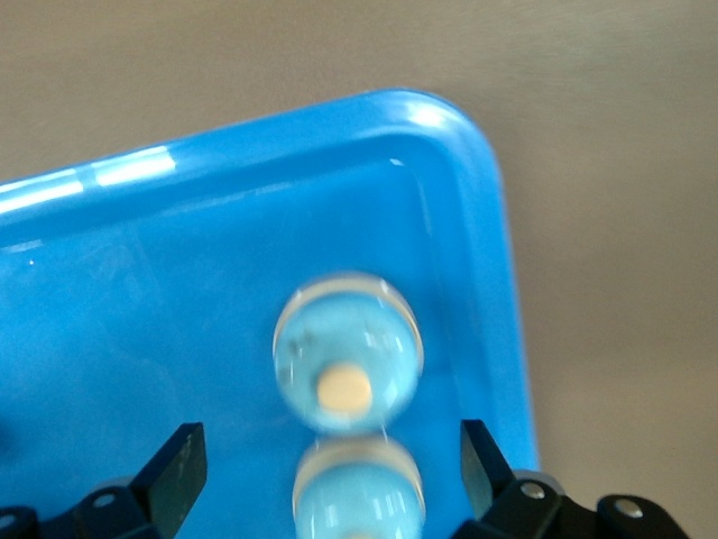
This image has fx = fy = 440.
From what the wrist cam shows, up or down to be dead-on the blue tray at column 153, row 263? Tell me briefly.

Up from the camera's view.

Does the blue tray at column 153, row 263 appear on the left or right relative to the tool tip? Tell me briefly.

Left, I think.

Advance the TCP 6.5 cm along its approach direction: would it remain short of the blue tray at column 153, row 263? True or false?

false

